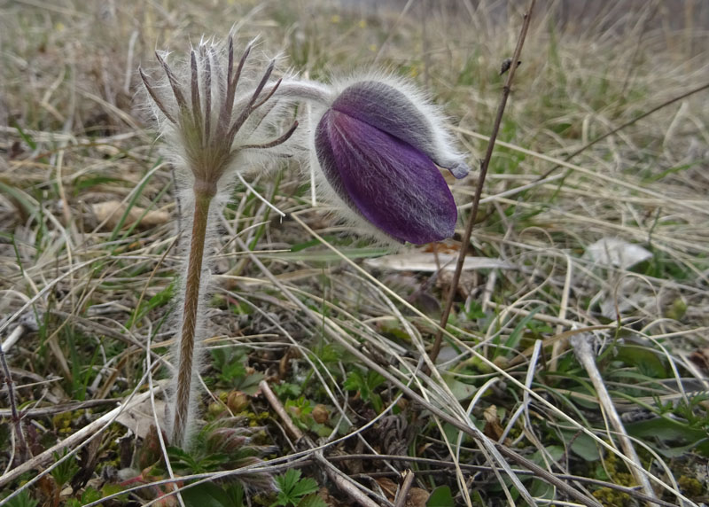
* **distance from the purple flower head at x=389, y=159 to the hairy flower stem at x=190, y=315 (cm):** 6.0
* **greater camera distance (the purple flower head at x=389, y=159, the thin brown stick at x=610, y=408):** thin brown stick
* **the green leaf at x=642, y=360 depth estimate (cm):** 22.4
